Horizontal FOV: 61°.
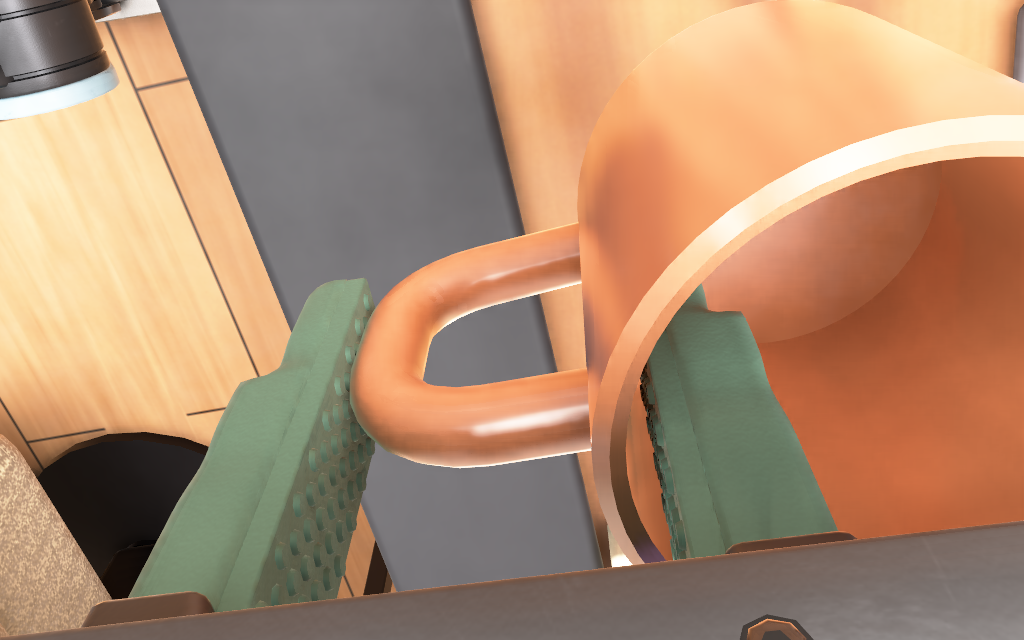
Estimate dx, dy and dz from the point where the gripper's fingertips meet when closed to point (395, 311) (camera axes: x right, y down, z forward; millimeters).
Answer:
(-17, 1, -13)

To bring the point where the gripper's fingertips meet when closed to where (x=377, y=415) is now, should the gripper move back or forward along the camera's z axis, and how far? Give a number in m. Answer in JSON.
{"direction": "back", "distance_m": 0.035}

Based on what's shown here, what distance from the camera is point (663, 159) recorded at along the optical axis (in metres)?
0.111

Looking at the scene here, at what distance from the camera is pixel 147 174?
42.92 inches

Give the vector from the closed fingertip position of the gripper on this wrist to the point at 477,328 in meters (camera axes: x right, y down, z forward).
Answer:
(-0.010, 0.005, 0.150)

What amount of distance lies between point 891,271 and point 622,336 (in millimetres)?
101

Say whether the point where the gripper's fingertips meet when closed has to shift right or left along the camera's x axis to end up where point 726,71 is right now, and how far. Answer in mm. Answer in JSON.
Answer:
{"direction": "right", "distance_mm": 31}

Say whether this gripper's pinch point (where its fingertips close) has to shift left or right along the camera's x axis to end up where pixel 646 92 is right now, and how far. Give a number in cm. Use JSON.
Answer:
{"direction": "right", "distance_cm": 2.3}

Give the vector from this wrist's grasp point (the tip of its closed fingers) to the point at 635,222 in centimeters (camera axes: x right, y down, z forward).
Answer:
(1.7, -1.0, -4.6)

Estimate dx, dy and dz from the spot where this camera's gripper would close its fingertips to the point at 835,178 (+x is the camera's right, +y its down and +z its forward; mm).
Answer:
(33, -11, -70)

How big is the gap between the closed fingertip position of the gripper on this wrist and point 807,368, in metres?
0.063

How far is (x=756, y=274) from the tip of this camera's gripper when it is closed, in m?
0.055

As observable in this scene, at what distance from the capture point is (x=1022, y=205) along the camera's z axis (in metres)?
0.134

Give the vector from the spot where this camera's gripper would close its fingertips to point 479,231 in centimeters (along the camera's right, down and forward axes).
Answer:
(-0.9, -2.7, 13.2)

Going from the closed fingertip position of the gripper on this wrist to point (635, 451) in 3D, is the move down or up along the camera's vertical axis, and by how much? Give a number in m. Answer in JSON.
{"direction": "down", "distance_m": 0.021}

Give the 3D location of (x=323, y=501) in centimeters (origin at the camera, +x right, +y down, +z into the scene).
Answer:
(-2.5, 2.4, 11.3)

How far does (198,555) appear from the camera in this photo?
0.306ft

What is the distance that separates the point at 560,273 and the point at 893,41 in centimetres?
6.4

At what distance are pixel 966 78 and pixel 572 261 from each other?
7.2cm

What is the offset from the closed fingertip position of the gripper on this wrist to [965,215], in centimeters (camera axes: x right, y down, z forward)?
(8.2, -1.6, 0.1)
